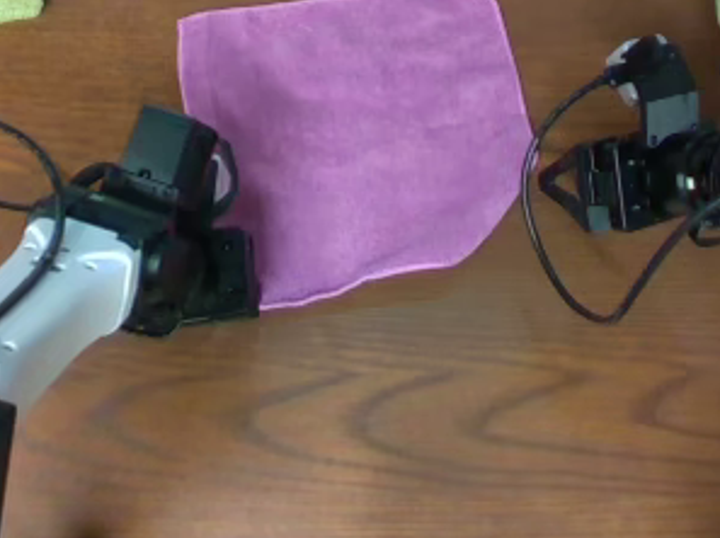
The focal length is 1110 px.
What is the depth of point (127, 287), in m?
0.618
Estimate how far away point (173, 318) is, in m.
0.816
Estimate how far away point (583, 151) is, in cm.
78.0
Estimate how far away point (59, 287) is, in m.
0.562
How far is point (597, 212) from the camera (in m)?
0.789
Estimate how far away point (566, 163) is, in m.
0.813
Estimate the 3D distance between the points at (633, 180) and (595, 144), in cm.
3.7
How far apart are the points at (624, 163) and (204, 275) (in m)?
0.302
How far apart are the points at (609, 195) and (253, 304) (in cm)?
26.7
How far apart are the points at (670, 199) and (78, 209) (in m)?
0.398
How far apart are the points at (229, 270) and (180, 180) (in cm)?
10.8
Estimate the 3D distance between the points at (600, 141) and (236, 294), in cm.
28.1
